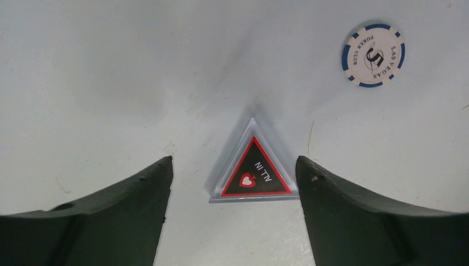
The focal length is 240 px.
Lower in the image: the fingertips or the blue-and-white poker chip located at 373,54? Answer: the fingertips
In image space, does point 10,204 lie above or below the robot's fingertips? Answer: below
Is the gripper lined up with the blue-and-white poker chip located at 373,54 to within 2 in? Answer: no
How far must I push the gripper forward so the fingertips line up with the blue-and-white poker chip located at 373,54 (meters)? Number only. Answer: 0.057
